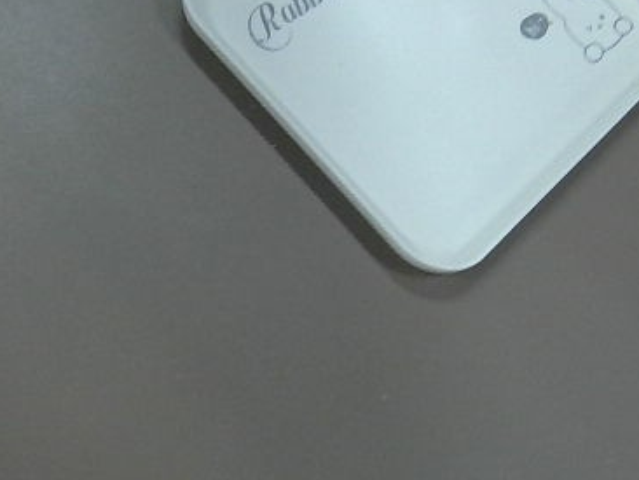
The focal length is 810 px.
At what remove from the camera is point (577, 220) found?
18.85 inches

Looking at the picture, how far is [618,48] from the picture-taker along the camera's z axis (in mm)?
556

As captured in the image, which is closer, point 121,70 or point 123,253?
point 123,253

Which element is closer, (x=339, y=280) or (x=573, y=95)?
(x=339, y=280)

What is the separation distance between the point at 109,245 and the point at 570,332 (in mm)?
248

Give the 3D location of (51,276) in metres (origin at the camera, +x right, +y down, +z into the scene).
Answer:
(-0.118, 0.016, 0.355)

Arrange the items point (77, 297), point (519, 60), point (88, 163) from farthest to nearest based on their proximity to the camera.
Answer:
point (519, 60)
point (88, 163)
point (77, 297)

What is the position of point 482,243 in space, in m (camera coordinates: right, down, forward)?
(0.087, 0.002, 0.438)

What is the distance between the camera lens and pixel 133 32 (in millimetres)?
425

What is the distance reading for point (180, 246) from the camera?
38.3cm

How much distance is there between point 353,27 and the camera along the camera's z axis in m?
0.480

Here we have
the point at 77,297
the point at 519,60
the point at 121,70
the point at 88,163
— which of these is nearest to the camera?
the point at 77,297

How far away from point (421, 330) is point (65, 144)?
196mm

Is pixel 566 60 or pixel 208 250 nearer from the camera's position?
pixel 208 250

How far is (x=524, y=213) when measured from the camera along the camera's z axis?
1.489 feet

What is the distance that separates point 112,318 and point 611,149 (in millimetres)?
329

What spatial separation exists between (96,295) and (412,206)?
0.175m

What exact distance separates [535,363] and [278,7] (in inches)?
9.51

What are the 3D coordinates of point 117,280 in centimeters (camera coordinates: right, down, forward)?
(-9.1, 1.8, 36.5)

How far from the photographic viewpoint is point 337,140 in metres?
0.441

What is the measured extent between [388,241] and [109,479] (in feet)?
0.592

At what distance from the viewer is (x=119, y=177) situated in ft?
1.271

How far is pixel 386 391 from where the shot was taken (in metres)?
0.389
